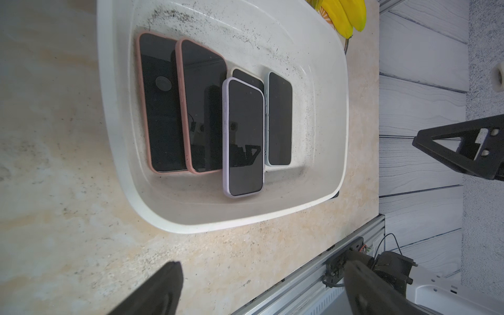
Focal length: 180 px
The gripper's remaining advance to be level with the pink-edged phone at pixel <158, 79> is 0.143 m.
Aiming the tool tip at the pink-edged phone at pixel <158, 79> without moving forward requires 0.104 m left and 0.079 m up.
